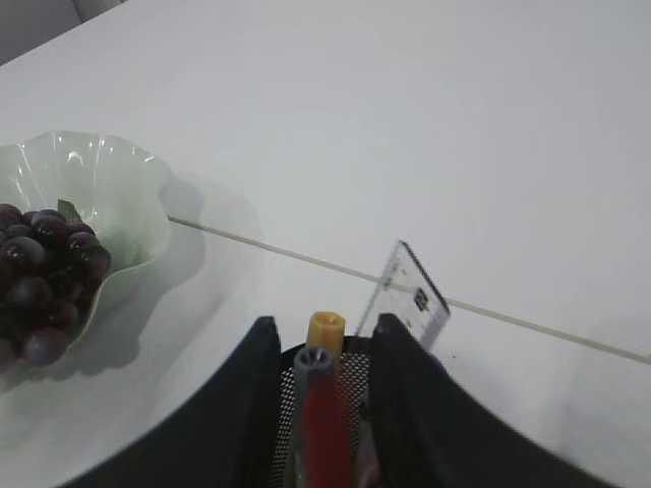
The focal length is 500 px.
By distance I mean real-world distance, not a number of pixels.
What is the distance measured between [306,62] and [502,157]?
0.885 feet

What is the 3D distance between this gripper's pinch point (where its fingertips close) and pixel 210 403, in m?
0.04

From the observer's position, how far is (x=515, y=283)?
314 millimetres

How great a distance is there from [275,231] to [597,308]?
21.6 centimetres

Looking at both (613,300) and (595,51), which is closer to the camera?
(613,300)

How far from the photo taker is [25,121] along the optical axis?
527mm

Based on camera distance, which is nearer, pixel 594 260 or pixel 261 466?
pixel 261 466

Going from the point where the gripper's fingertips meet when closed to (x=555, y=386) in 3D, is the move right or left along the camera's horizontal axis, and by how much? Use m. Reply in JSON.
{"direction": "right", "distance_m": 0.120}

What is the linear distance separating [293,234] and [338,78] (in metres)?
0.24

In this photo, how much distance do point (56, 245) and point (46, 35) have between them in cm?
103.6

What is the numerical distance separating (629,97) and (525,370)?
0.32 meters

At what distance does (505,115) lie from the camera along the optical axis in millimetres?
458

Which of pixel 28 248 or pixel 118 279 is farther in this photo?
pixel 118 279

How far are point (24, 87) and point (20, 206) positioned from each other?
0.913ft

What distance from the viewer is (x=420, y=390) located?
3.29 inches

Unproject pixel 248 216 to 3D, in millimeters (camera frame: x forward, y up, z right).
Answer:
(386, 7, -61)

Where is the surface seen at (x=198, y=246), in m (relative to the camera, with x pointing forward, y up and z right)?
(0.365, -0.016, -0.094)

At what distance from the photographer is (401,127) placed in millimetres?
459

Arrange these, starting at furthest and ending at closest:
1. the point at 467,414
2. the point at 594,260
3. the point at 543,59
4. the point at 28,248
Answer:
1. the point at 543,59
2. the point at 594,260
3. the point at 28,248
4. the point at 467,414

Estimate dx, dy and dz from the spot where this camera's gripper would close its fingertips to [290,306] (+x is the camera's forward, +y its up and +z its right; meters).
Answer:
(0.196, -0.027, -0.022)

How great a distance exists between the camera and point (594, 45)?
54.5cm

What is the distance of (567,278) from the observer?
314mm

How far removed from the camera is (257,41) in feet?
2.08

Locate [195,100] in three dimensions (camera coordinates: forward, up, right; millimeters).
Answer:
(533, 133, -140)

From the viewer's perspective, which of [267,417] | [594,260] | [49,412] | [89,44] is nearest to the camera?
[267,417]

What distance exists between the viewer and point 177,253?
14.23 inches

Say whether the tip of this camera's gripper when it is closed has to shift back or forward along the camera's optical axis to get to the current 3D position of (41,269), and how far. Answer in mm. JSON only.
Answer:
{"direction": "forward", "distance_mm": 125}
